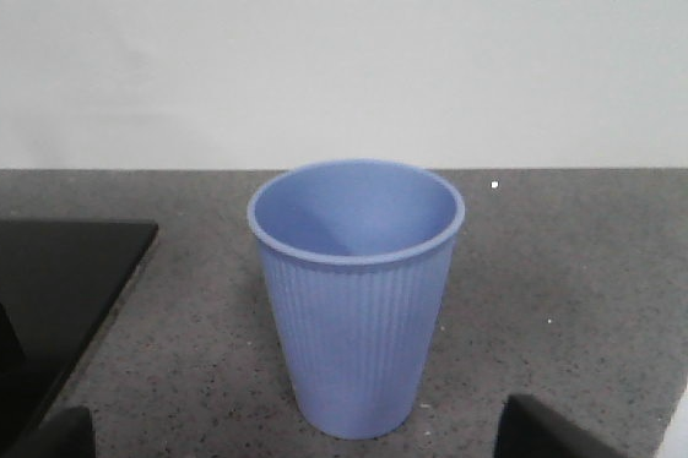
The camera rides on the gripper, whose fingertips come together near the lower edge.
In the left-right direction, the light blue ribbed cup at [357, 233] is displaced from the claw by 2.8 centimeters to the right.
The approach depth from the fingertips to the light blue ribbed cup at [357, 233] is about 17.0 centimeters.
